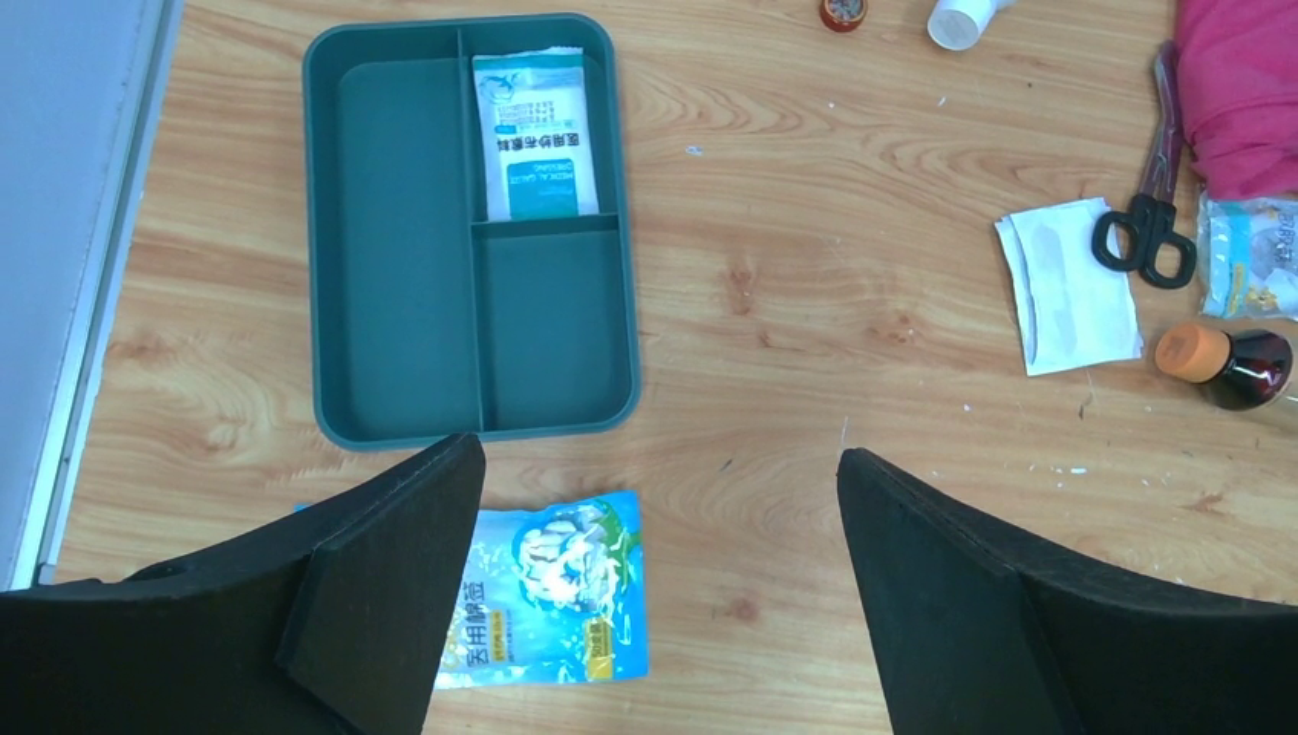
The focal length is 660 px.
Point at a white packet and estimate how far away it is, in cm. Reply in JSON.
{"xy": [528, 84], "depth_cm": 35.7}
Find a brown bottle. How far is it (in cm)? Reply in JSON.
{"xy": [1237, 363], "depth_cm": 32.8}
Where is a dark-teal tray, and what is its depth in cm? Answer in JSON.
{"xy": [475, 310], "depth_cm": 32.6}
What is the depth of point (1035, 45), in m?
0.380
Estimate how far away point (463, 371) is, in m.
0.344
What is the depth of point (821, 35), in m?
0.373
